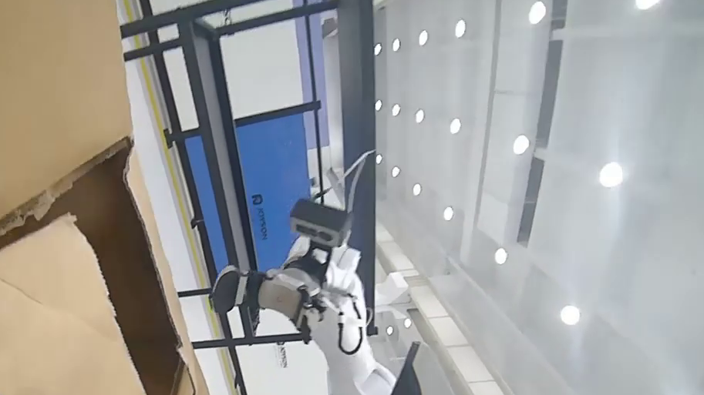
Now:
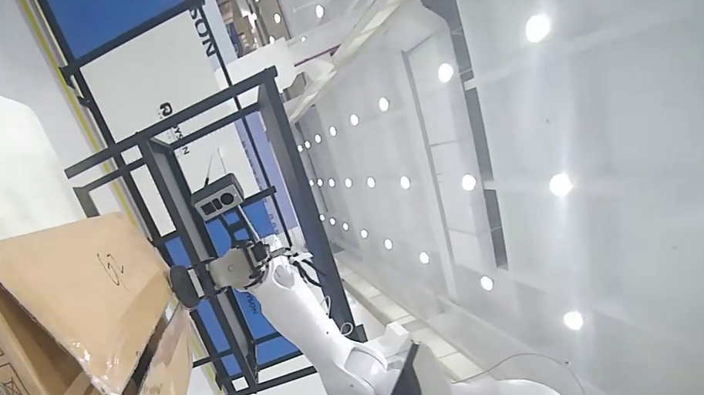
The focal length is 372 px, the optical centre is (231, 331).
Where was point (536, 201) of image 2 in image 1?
[581, 185]
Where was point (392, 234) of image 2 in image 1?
[424, 179]
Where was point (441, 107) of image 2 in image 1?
[520, 50]
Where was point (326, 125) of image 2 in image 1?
[391, 36]
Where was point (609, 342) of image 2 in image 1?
[597, 346]
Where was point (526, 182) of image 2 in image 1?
[577, 162]
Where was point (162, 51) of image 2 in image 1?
out of view
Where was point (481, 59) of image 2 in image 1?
[578, 10]
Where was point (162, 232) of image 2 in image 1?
[183, 127]
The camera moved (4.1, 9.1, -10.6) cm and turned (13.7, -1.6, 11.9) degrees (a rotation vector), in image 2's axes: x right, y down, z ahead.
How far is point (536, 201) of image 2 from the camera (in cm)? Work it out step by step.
In image 1: (581, 185)
Lens distortion: too large to triangulate
Estimated depth ≈ 376.0 cm
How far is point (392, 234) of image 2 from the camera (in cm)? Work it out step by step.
In image 1: (424, 179)
Lens distortion: small
Without the rotation = (424, 179) rotated by (-13.7, 1.6, -11.9) degrees = (397, 239)
Disparity in x = 397 - 392 = 5 px, too small to triangulate
Estimated depth ≈ 573.4 cm
